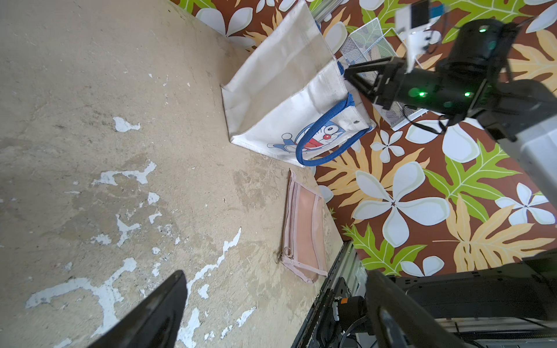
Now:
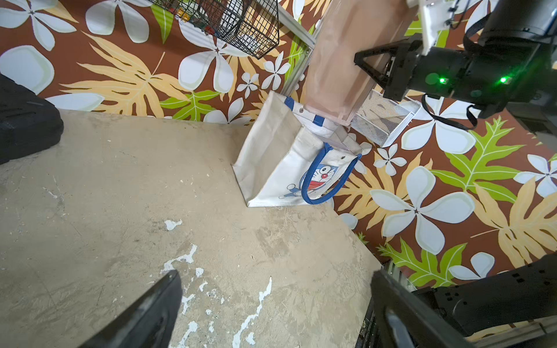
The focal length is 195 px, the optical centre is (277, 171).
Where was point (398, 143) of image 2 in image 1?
[403, 132]
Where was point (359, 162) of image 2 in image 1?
[360, 137]
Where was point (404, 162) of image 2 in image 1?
[401, 153]
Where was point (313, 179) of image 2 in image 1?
[314, 136]
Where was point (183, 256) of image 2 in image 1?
[133, 171]
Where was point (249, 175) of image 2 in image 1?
[240, 105]
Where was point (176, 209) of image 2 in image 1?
[135, 108]
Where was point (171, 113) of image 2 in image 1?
out of view
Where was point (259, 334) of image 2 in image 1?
[215, 288]
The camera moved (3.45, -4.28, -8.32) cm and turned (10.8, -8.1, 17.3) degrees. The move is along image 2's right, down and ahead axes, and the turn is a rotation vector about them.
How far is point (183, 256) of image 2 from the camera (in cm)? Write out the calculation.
Match in image 1: (133, 171)
Lens distortion: small, but non-square pixels can throw off triangulation
Depth ≈ 33.3 cm
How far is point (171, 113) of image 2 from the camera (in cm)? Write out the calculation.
Match in image 1: out of view, so can't triangulate
Depth ≈ 59.6 cm
